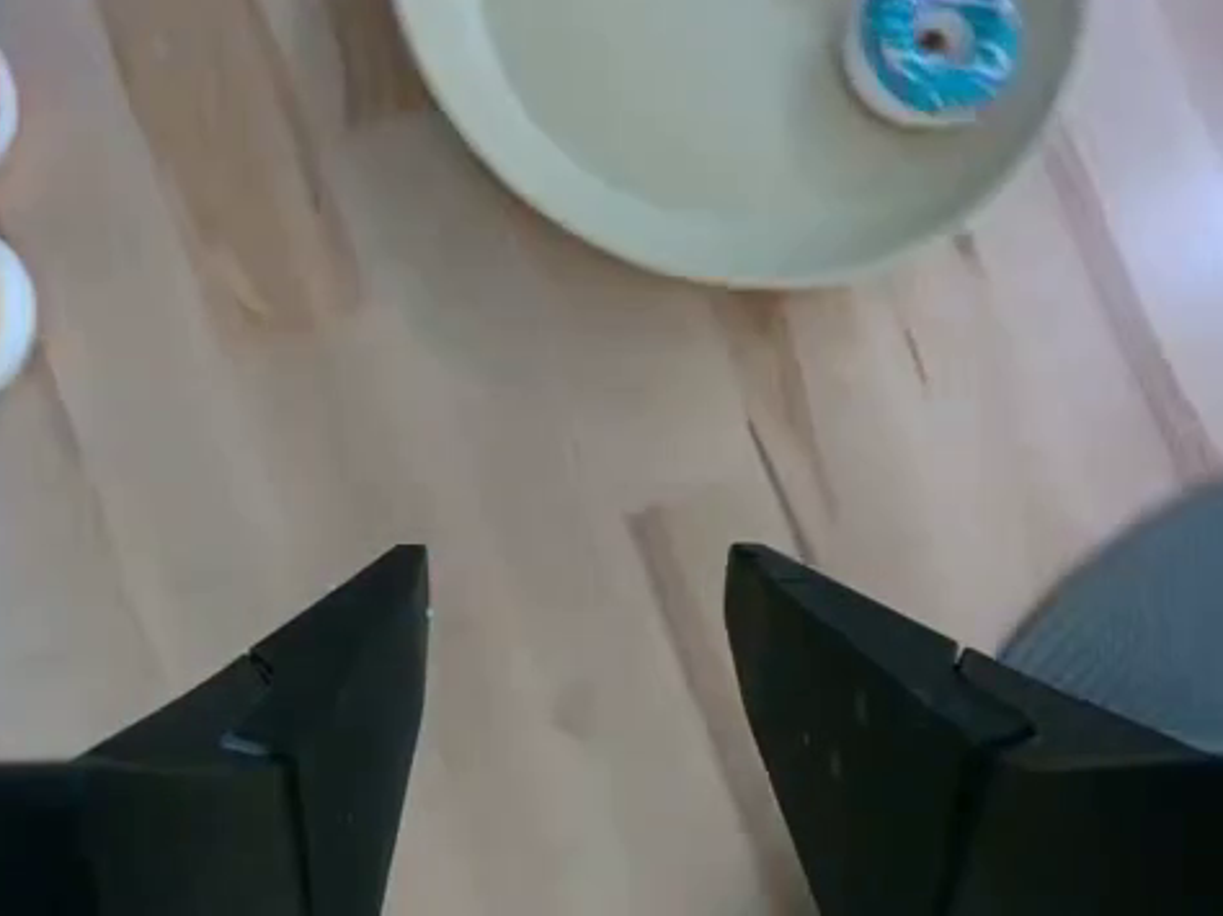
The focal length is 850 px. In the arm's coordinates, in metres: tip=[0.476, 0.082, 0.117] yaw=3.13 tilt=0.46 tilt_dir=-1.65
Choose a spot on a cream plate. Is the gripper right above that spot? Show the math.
Cream plate: at (700, 143)
Where the gripper would land: (543, 565)
Error right in the picture ≈ 0.046 m
Error up in the picture ≈ 0.122 m
Picture right, in the arm's axes = (cos(yaw), sin(yaw)) = (cos(3.13), sin(3.13)) = (-1.000, 0.012)
Picture up, in the arm's axes = (-sin(yaw), cos(yaw)) = (-0.012, -1.000)
Move = error right × picture right + error up × picture up = 0.046 × (-1.000, 0.012) + 0.122 × (-0.012, -1.000) = (-0.047, -0.121) m
New position = tip + move = (0.476, 0.082) + (-0.047, -0.121) = (0.429, -0.039) m
Distance to move = √((-0.047)² + (-0.121)²) = 0.130 m
Lined up (within 0.02 m)? 0.130 ≥ 0.02, so no
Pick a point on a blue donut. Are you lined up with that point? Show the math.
Blue donut: at (937, 47)
Where the gripper would land: (543, 565)
Error right in the picture ≈ 0.113 m
Error up in the picture ≈ 0.147 m
Picture right, in the arm's axes = (cos(yaw), sin(yaw)) = (cos(3.13), sin(3.13)) = (-1.000, 0.012)
Picture up, in the arm's axes = (-sin(yaw), cos(yaw)) = (-0.012, -1.000)
Move = error right × picture right + error up × picture up = 0.113 × (-1.000, 0.012) + 0.147 × (-0.012, -1.000) = (-0.115, -0.146) m
New position = tip + move = (0.476, 0.082) + (-0.115, -0.146) = (0.361, -0.064) m
Distance to move = √((-0.115)² + (-0.146)²) = 0.186 m
Lined up (within 0.02 m)? 0.186 ≥ 0.02, so no
